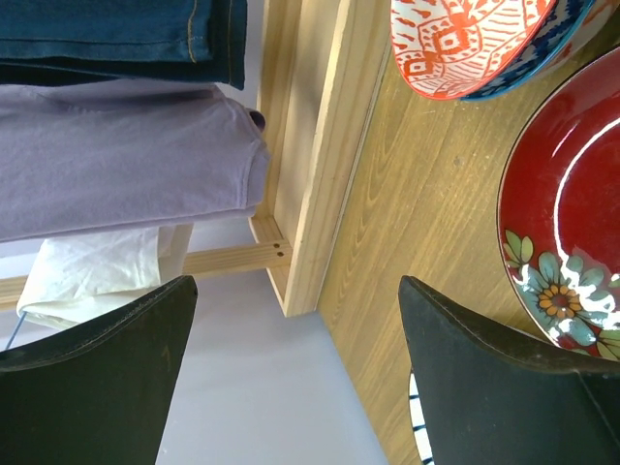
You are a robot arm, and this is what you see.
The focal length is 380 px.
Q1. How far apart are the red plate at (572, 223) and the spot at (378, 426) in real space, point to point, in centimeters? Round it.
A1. 37 centimeters.

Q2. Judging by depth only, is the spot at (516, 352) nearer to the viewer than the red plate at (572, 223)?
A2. Yes.

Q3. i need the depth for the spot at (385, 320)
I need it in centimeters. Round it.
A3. 42 centimeters.

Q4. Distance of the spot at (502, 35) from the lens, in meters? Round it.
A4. 0.20 meters.

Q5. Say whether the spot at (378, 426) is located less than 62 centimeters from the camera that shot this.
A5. Yes.

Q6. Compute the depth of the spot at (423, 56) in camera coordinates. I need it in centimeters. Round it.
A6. 22 centimeters.

